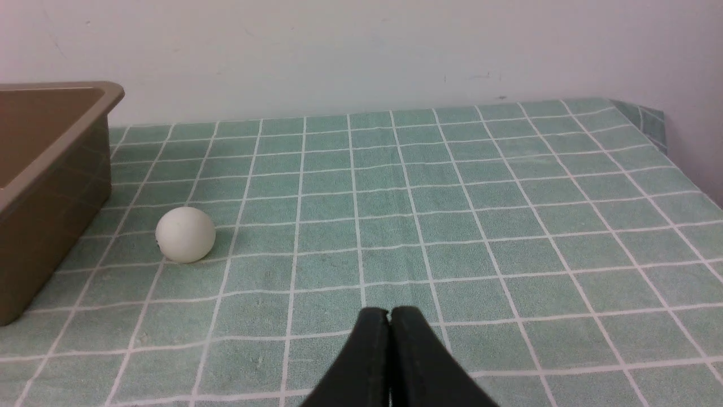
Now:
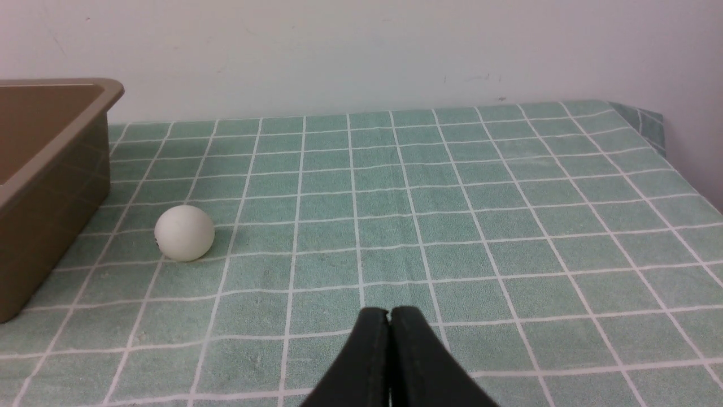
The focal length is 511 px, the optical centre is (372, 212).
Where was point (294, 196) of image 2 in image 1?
[294, 197]
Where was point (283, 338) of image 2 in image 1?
[285, 339]
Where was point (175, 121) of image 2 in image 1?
[176, 123]
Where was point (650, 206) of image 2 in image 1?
[651, 204]
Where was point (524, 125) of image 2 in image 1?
[525, 124]
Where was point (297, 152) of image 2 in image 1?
[298, 153]
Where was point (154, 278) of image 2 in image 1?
[155, 280]
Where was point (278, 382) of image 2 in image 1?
[280, 383]
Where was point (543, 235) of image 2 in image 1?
[545, 234]
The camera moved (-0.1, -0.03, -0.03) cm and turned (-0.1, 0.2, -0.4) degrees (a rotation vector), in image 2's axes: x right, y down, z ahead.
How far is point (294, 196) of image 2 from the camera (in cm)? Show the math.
Match in image 1: (294, 197)
Lens distortion: small
Corrected for the turn = (294, 197) rotated by (0.1, -0.2, 0.4) degrees = (292, 196)
Shift in x = 292 - 294 = -2 px, too small to triangulate
Depth by eye ≈ 45.0 cm
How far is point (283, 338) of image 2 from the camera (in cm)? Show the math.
Match in image 1: (285, 339)
Lens distortion: small
Corrected for the turn = (285, 339) rotated by (0.1, -0.2, 0.4) degrees = (282, 338)
Shift in x = 282 - 283 = -1 px, too small to triangulate
Depth by eye ≈ 32.3 cm
